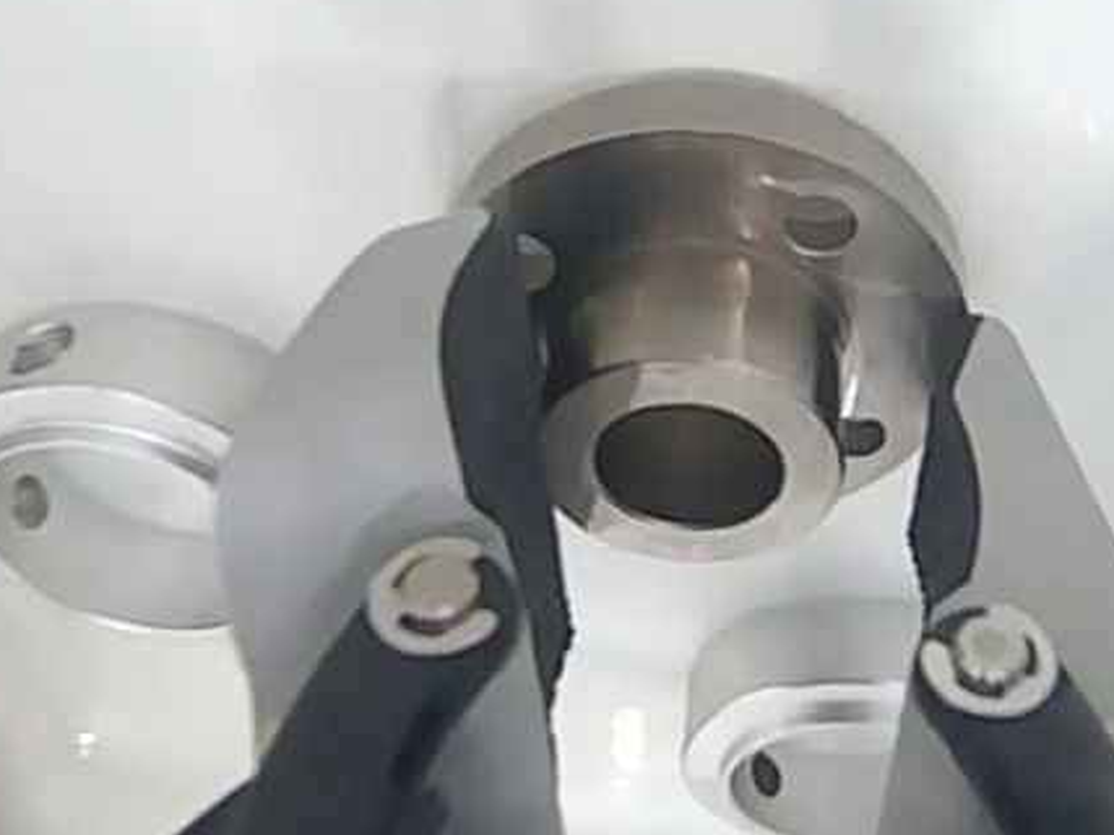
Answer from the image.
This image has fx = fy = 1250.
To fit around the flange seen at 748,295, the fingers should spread 4.0 cm.
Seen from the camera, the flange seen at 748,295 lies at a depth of 11.8 cm.
